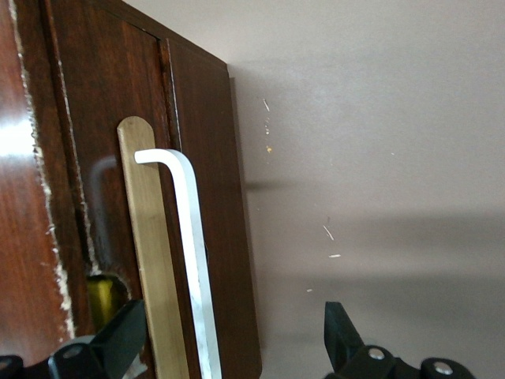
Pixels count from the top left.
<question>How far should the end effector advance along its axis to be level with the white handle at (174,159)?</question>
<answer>~1.3 centimeters</answer>
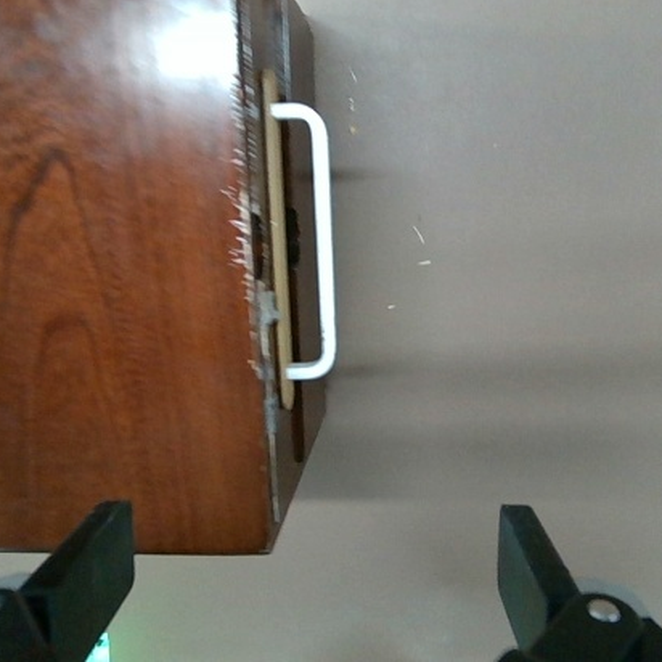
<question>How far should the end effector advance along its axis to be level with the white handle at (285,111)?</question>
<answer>~21.0 centimeters</answer>
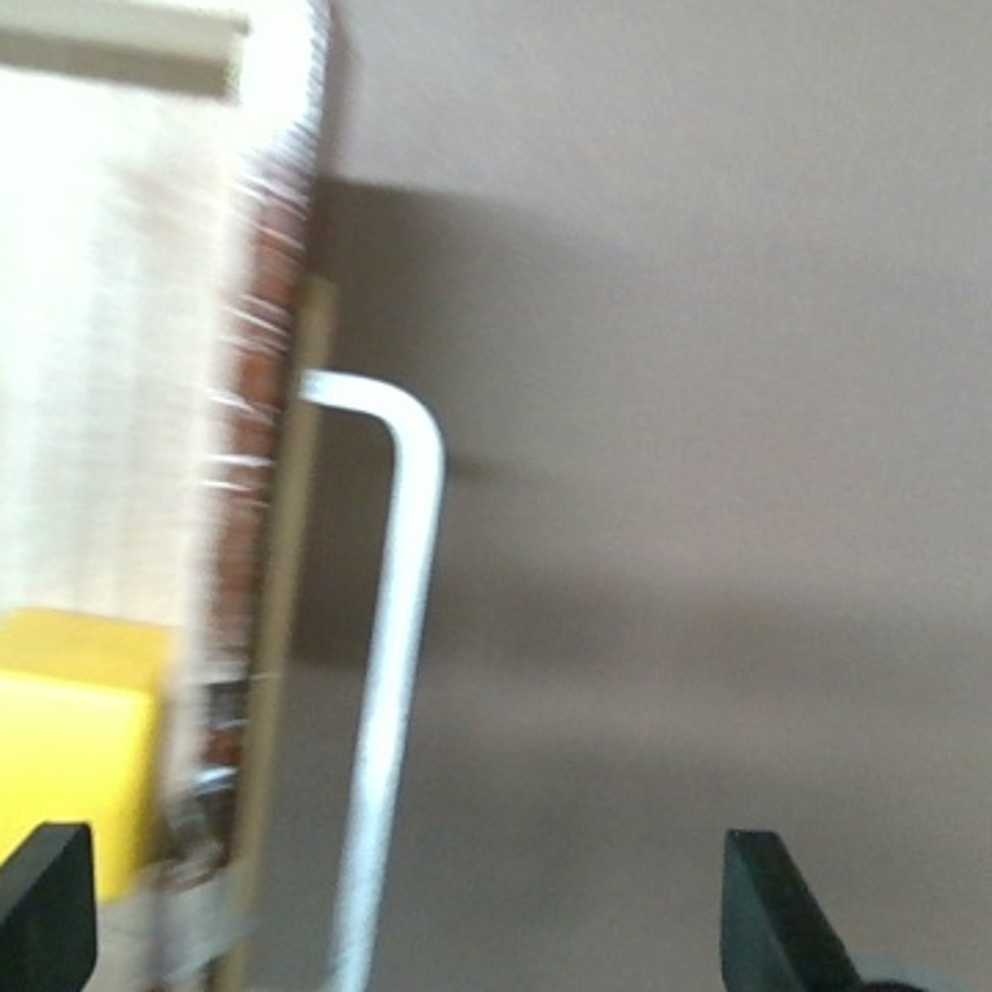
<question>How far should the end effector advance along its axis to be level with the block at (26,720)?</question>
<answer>~6.5 centimeters</answer>
